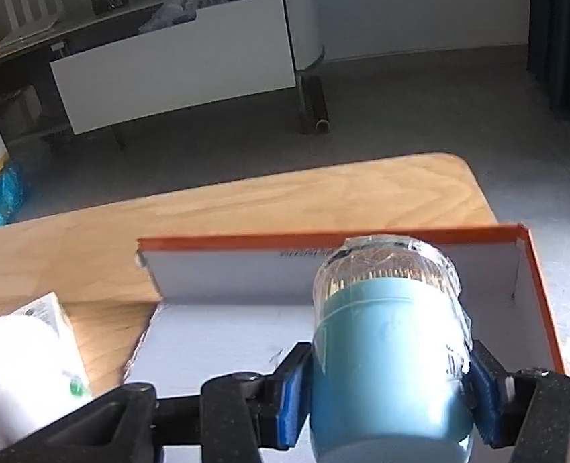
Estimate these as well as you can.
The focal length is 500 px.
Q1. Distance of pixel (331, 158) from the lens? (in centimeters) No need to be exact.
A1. Estimated at 118 centimeters.

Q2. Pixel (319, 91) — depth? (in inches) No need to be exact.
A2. 57 inches.

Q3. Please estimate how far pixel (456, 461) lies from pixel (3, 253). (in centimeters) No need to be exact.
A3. Estimated: 45 centimeters.

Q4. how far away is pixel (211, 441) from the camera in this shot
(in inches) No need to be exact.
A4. Approximately 3 inches.

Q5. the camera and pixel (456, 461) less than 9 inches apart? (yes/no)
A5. Yes.

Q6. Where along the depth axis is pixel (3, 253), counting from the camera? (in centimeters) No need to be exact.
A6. It's about 42 centimeters away.

